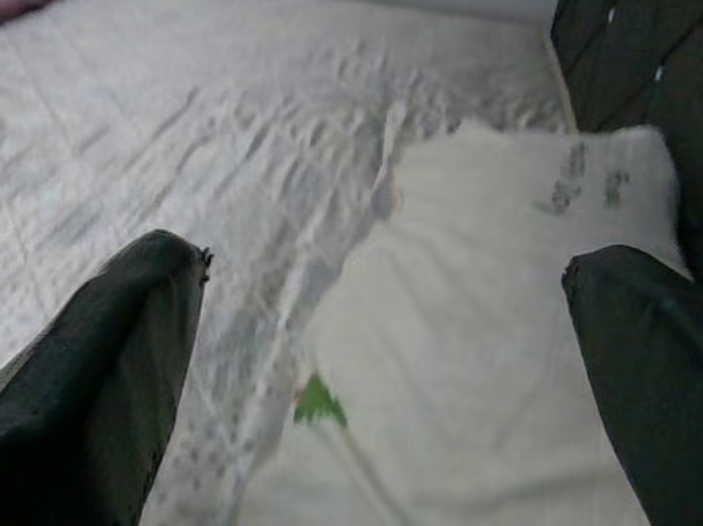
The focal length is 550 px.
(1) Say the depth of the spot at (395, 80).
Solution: About 104.0 cm.
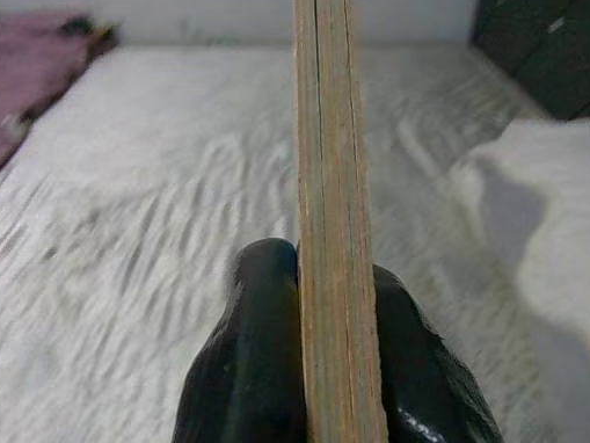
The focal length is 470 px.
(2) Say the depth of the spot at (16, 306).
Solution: About 58.6 cm.
